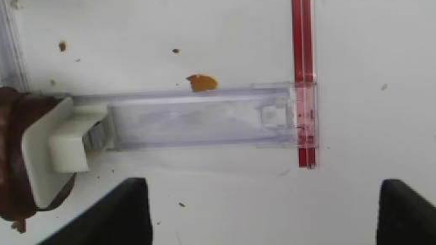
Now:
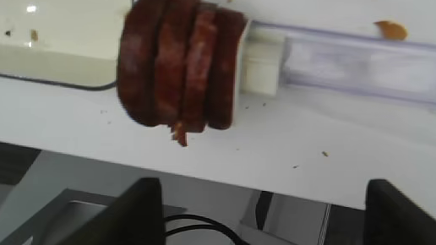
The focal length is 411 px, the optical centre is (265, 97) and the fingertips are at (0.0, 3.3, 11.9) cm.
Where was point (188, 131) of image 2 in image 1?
[23, 218]
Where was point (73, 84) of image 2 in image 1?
out of view
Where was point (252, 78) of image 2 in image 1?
[60, 157]
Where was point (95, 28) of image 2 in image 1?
out of view
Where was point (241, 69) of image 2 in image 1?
[36, 154]
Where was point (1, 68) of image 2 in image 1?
out of view
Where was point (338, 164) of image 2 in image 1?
[197, 212]
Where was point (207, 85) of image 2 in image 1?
[6, 176]
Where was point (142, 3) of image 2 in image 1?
out of view
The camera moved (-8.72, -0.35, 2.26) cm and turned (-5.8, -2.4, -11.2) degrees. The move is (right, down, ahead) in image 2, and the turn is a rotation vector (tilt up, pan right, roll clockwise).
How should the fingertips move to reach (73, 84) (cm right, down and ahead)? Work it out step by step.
In image 1: out of view, so can't triangulate
Depth by eye ≈ 22.1 cm
Right of the camera = (x - centre x) · depth / focal length = (73 - 265) · 22.1 / 411 = -10.3 cm
Down from the camera = (y - centre y) · depth / focal length = (84 - 97) · 22.1 / 411 = -0.7 cm
Offset = (right, down, depth) - fingertips = (-10.3, -0.7, 22.1) - (0.0, 3.3, 11.9) = (-10.3, -4.0, 10.2) cm
Between the fingers? no
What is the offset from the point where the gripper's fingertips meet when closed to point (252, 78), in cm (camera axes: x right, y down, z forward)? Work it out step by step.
In image 1: (60, 157)
Lens distortion: small
Without the rotation = (60, 157) rotated by (5.8, 2.4, 11.2) degrees = (78, 76)
Parallax in x = 78 - 252 = -174 px
Pixels from centre = 78 - 265 = -187 px
Depth = (focal length · move right - pixels from centre · move ahead) / parallax = (411 · (-8.72) - (-187) · 2.26) / (-174) = (-3583.92 - (-422.62)) / (-174) = -3161.3 / (-174) = 18.2 cm
Right of the camera = (x - centre x) · depth / focal length = (252 - 265) · 18.2 / 411 = -0.6 cm
Down from the camera = (y - centre y) · depth / focal length = (78 - 97) · 18.2 / 411 = -0.8 cm
Offset = (right, down, depth) - fingertips = (-0.6, -0.8, 18.2) - (0.0, 3.3, 11.9) = (-0.6, -4.1, 6.3) cm
Between the fingers? no
